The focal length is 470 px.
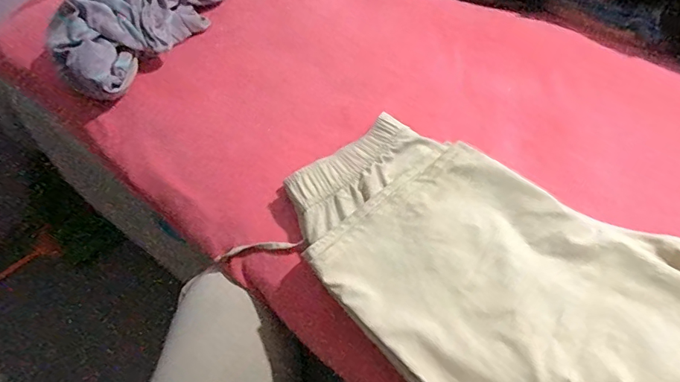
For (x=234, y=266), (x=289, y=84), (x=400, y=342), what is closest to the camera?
(x=400, y=342)

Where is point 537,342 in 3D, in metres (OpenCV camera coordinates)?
(0.181, 0.139, 0.435)

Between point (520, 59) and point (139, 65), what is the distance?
1.994 ft

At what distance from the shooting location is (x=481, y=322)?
450mm

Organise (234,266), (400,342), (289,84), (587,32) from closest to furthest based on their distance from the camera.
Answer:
(400,342) → (234,266) → (289,84) → (587,32)

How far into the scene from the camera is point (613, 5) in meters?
0.748

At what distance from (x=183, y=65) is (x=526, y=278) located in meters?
0.589

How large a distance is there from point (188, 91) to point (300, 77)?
0.172m

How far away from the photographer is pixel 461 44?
2.573ft

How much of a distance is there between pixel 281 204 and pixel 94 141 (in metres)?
0.297

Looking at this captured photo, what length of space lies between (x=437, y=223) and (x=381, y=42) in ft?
1.268

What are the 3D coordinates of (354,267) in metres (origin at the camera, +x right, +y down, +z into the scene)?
(0.015, 0.079, 0.489)

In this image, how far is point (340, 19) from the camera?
0.818 m

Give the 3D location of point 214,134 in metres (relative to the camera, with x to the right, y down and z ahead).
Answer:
(-0.175, -0.079, 0.651)

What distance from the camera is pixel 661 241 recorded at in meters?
0.486

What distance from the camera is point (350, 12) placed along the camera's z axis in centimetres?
83.6

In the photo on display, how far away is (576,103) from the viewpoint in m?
0.677

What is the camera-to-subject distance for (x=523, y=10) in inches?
32.81

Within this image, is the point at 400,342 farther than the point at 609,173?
No

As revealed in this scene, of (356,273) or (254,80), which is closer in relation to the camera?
(356,273)

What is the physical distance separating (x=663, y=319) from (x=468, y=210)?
7.99 inches

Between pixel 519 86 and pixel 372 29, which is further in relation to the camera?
pixel 372 29

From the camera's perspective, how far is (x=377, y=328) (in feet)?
1.497
